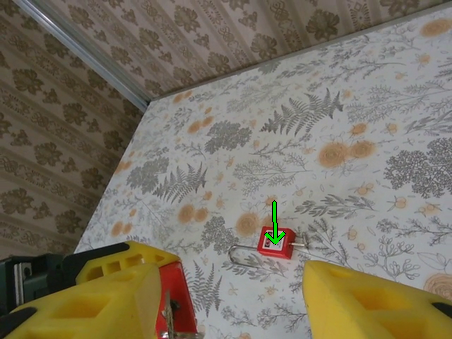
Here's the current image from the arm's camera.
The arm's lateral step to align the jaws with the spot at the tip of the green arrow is 6.6 cm right.
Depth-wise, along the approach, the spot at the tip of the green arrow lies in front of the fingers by 23.2 cm.
